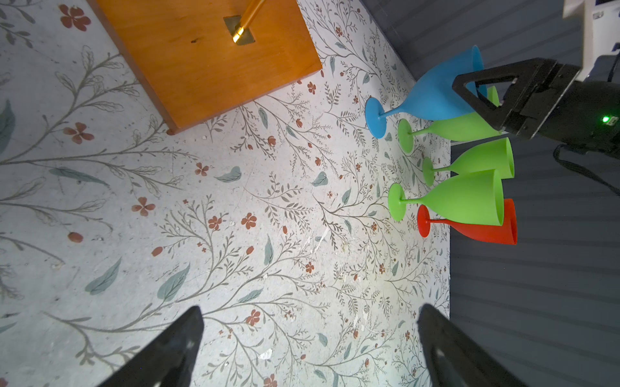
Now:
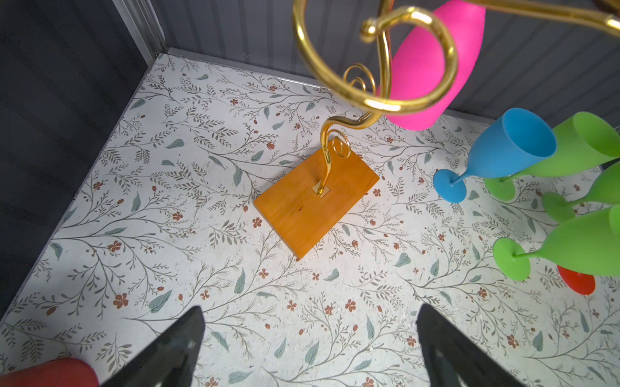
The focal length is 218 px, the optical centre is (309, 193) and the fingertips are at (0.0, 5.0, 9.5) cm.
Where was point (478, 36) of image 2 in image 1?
out of view
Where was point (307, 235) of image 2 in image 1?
[198, 94]
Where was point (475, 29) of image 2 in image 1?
out of view
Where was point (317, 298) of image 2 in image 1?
[199, 203]
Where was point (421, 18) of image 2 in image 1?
out of view
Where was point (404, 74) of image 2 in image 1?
out of view
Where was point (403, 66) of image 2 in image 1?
out of view
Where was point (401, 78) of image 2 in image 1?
out of view
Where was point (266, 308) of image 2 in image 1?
[76, 202]
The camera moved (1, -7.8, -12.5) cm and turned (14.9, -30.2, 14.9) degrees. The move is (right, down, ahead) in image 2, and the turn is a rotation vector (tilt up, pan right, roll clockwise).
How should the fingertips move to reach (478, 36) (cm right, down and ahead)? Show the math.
Match in image 1: out of view, so can't triangulate
Depth ≈ 19.0 cm
Right of the camera ≈ 14.8 cm
Down from the camera ≈ -12.9 cm
Offset = (right, down, depth) - fingertips = (14.8, -12.9, 19.0) - (0.0, 5.0, 9.5) = (14.8, -17.9, 9.5) cm
If I closed now, would that point be between the fingertips? no
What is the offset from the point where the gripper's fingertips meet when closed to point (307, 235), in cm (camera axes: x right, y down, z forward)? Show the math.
Match in image 1: (198, 94)
Lens distortion: small, but non-square pixels can throw off triangulation
Depth ≈ 35.6 cm
Right of the camera ≈ -0.4 cm
Down from the camera ≈ 6.4 cm
Offset = (right, down, depth) - fingertips = (-0.4, 6.4, 35.6) - (0.0, 5.0, 9.5) = (-0.4, 1.4, 26.1) cm
If I closed now, would that point be between the fingertips? no
